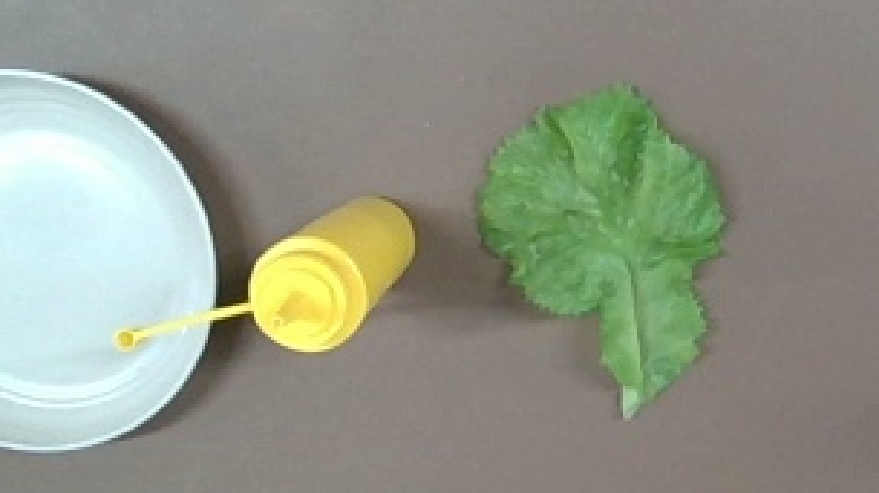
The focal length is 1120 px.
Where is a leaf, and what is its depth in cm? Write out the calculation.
Pixel: (603, 214)
Edges: (528, 126), (702, 333)
Span in the image = sqrt((702 - 528)^2 + (333 - 126)^2) = 270 px
Physical span ≈ 14.0 cm
Depth = focal length * physical span / span in the image = 1120 * 14.0 / 270 = 58.1 cm
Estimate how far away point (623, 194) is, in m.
0.566
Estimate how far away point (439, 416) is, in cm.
60.5
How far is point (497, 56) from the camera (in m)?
0.568
